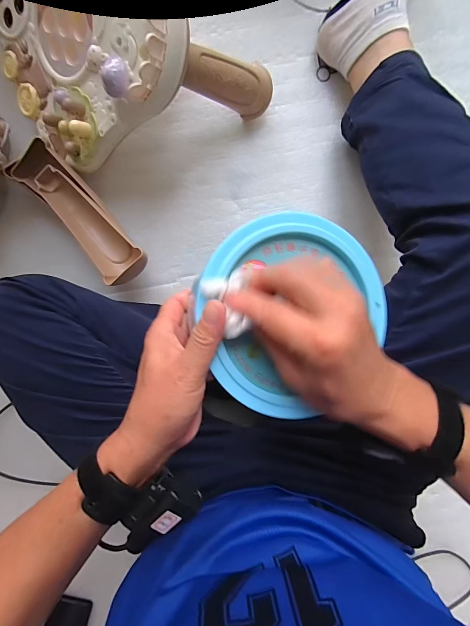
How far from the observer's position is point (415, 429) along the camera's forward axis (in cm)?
23.0

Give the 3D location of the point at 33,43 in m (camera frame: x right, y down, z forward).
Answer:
(-0.281, -0.376, 0.433)

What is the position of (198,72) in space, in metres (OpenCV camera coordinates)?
(-0.047, -0.308, 0.397)

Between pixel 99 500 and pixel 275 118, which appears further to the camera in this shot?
pixel 275 118

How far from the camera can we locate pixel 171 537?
0.343 m

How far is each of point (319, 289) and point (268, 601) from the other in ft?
0.751

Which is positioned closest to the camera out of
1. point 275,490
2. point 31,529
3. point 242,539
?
point 31,529

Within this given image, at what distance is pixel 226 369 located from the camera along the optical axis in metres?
0.252

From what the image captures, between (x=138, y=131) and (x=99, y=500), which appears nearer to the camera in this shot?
(x=99, y=500)

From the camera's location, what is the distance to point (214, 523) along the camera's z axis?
33.1cm

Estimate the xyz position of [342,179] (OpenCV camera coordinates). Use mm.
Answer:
(184, -228, 530)

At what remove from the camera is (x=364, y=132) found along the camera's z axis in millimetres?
437

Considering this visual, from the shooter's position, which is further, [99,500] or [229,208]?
[229,208]

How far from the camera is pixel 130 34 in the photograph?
351mm

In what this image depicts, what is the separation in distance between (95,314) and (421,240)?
1.306ft

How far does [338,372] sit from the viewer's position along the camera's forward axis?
0.646 feet

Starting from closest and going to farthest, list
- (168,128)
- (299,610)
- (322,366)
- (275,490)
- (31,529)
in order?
1. (322,366)
2. (299,610)
3. (31,529)
4. (275,490)
5. (168,128)

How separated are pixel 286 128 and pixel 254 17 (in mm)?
183

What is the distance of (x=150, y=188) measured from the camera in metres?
0.523

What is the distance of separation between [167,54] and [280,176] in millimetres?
249

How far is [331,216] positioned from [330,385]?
1.336 ft

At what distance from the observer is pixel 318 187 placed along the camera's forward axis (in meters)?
0.535

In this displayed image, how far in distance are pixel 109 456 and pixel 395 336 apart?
309 millimetres
